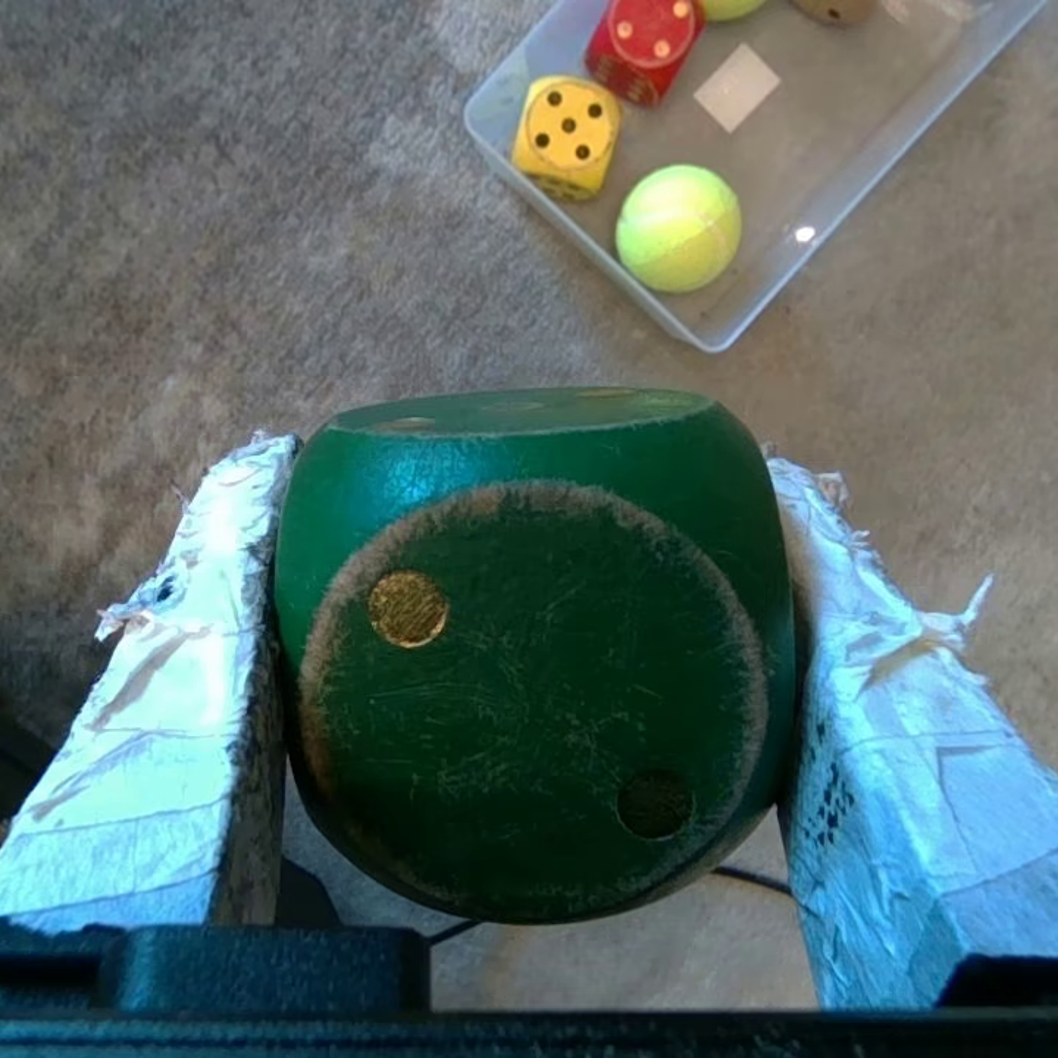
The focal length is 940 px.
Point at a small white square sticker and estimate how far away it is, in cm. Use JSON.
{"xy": [736, 85], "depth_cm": 52.6}
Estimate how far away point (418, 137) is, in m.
0.539
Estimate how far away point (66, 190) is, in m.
0.548
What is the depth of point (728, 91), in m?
0.526
